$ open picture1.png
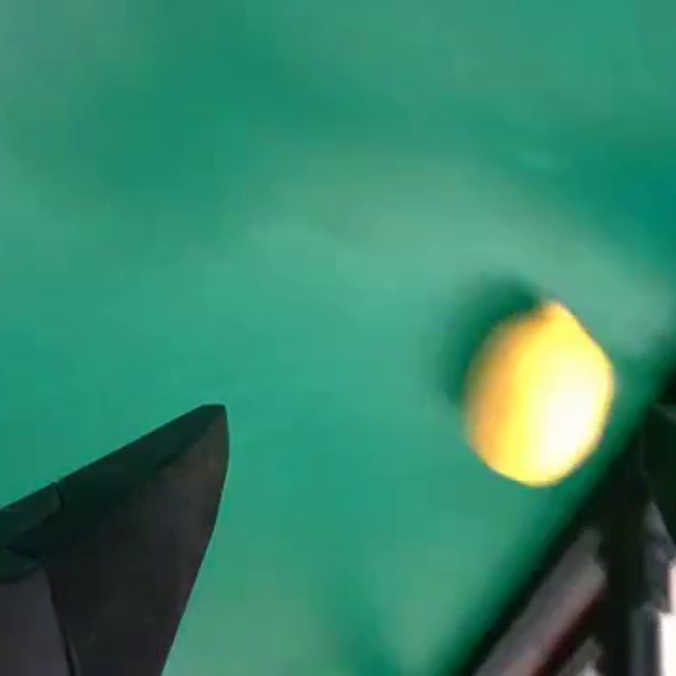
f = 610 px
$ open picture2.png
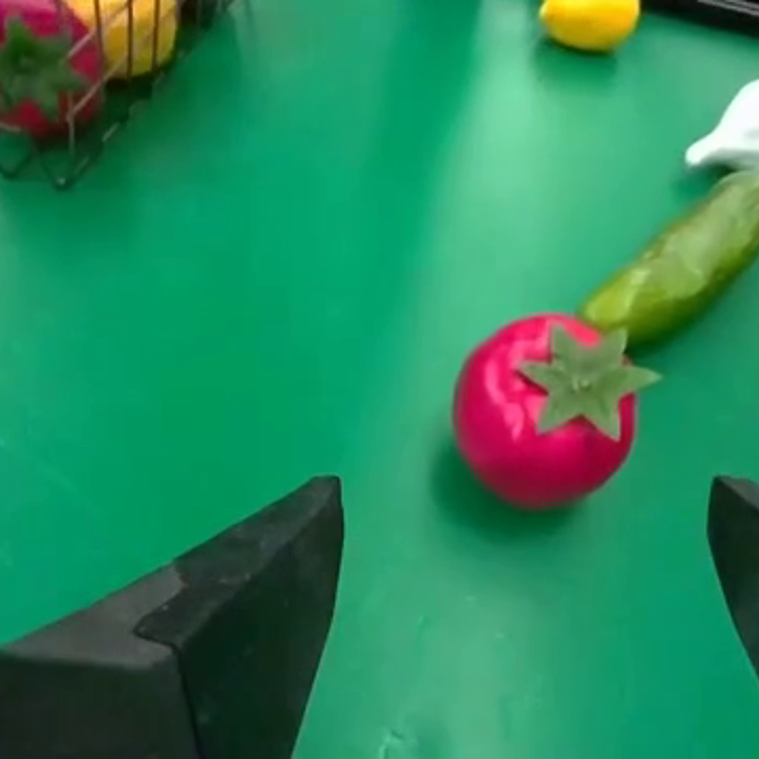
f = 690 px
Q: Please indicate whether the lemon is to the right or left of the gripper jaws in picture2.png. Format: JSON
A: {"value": "left"}
